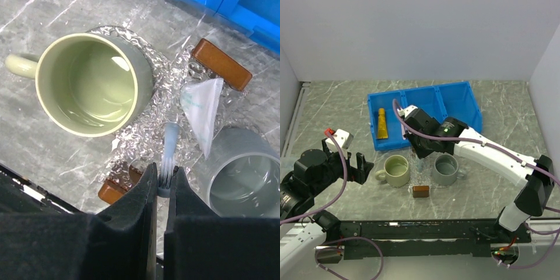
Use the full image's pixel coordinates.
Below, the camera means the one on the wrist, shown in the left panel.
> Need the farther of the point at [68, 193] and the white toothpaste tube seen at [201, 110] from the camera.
The point at [68, 193].
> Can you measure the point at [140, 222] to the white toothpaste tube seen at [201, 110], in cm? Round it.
11 centimeters.
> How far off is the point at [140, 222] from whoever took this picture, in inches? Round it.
3 inches.
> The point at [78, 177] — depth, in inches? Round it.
14 inches.
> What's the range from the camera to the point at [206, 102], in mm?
155 millimeters.
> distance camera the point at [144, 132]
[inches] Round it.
13 inches.
